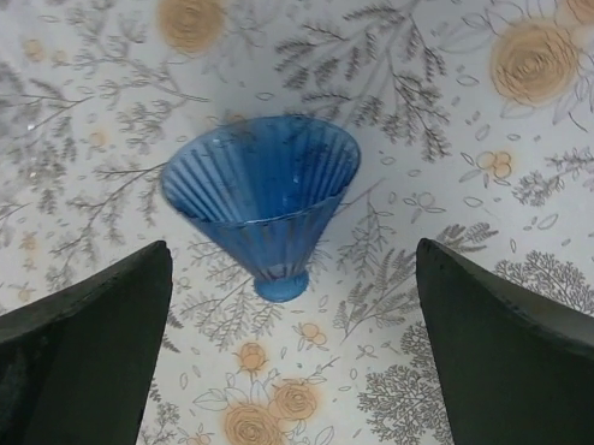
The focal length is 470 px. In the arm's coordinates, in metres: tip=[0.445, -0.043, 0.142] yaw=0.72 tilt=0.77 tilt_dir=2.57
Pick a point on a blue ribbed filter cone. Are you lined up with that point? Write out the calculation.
Blue ribbed filter cone: at (261, 183)
Going straight down, the gripper lands at: (350, 200)
Gap right in the image ≈ -0.048 m
Gap up in the image ≈ 0.010 m
Image right, in the arm's axes = (cos(yaw), sin(yaw)) = (cos(0.72), sin(0.72)) = (0.752, 0.659)
Image up, in the arm's axes = (-sin(yaw), cos(yaw)) = (-0.659, 0.752)
Move = gap right × image right + gap up × image up = -0.048 × (0.752, 0.659) + 0.010 × (-0.659, 0.752) = (-0.043, -0.024) m
Goal = tip + move = (0.445, -0.043) + (-0.043, -0.024) = (0.402, -0.067) m
Distance to move = √((-0.043)² + (-0.024)²) = 0.049 m
Lined up (within 0.02 m)? 0.049 ≥ 0.02, so no
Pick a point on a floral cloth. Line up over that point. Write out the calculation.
Floral cloth: at (488, 43)
Going straight down, the gripper lands at: (350, 200)
Gap right in the image ≈ 0.069 m
Gap up in the image ≈ 0.080 m
Image right, in the arm's axes = (cos(yaw), sin(yaw)) = (cos(0.72), sin(0.72)) = (0.752, 0.659)
Image up, in the arm's axes = (-sin(yaw), cos(yaw)) = (-0.659, 0.752)
Move = gap right × image right + gap up × image up = 0.069 × (0.752, 0.659) + 0.080 × (-0.659, 0.752) = (-0.001, 0.106) m
Goal = tip + move = (0.445, -0.043) + (-0.001, 0.106) = (0.444, 0.063) m
Distance to move = √((-0.001)² + 0.106²) = 0.106 m
Lined up already (within 0.02 m)? 0.106 ≥ 0.02, so no
